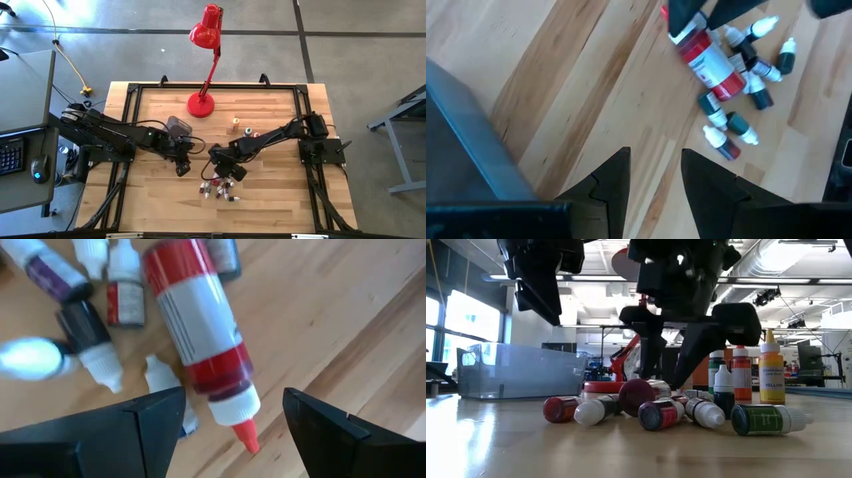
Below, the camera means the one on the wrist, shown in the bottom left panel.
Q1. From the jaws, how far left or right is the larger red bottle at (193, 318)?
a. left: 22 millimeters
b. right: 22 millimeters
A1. a

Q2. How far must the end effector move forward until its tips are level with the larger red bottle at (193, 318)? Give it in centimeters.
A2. 0.6 centimeters

